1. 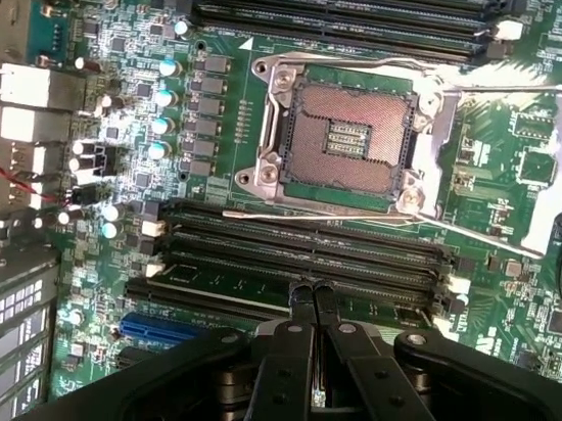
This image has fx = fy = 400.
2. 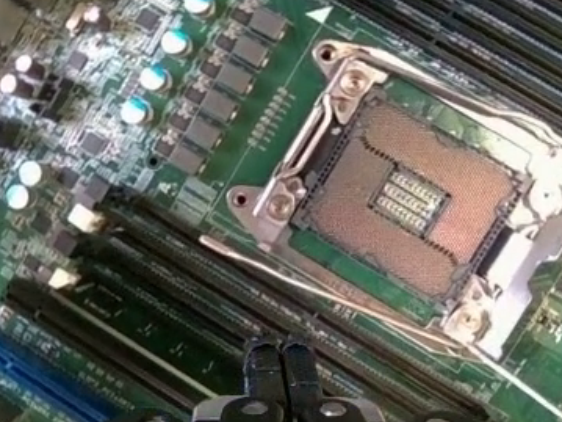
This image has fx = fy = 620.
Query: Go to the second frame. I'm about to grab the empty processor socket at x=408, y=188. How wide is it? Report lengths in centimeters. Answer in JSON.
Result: {"value_cm": 5.9}
